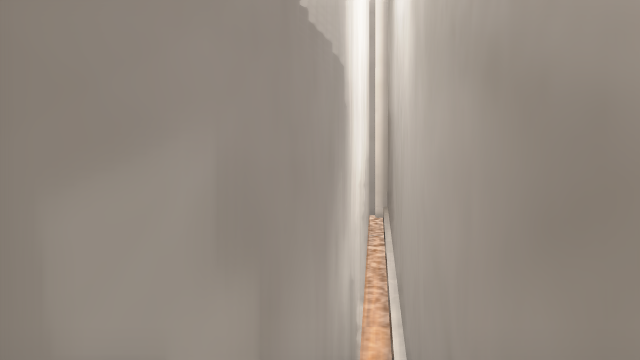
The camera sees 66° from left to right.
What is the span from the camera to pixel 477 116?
0.369 m

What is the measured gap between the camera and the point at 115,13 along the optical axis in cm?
8.5

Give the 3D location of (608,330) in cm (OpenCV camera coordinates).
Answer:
(9.4, 4.9, 16.1)

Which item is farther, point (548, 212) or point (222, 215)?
point (548, 212)

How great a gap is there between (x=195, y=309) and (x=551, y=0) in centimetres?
19.4

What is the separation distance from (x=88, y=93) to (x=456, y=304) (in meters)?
0.440

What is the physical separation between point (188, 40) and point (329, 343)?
0.411m

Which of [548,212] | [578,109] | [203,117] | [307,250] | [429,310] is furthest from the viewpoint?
[429,310]

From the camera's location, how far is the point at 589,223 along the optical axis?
6.91 inches

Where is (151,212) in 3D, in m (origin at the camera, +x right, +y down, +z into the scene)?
(-0.034, 0.006, 0.098)

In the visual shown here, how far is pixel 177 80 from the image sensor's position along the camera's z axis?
11.1cm

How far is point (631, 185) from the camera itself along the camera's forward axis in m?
0.147

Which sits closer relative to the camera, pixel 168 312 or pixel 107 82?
pixel 107 82

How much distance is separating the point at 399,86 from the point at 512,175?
1366 mm

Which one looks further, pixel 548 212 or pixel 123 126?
pixel 548 212

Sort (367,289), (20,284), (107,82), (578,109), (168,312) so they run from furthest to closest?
(367,289) > (578,109) > (168,312) > (107,82) > (20,284)

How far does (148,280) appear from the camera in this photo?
97 mm

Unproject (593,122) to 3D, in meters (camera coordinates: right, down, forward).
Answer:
(0.096, -0.020, 0.172)

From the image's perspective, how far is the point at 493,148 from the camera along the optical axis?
31.9 cm

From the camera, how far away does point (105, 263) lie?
3.21 inches

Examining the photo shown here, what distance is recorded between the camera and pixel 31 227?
0.210 feet

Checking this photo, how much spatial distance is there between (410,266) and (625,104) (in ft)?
3.141

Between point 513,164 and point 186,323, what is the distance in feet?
0.698
